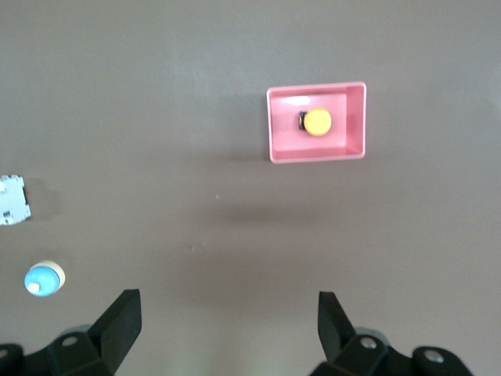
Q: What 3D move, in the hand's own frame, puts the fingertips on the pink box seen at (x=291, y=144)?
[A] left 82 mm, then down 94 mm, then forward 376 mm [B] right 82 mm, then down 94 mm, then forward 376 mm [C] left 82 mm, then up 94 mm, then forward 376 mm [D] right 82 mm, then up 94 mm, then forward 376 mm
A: D
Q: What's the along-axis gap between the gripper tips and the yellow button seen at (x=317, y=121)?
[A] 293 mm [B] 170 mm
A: A
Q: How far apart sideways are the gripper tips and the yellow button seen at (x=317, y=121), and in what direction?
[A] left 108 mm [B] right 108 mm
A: B
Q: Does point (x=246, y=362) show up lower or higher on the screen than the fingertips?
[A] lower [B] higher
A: A
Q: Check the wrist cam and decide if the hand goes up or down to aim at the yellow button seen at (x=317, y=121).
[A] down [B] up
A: B
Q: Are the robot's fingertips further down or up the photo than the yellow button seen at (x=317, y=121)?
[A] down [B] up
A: A
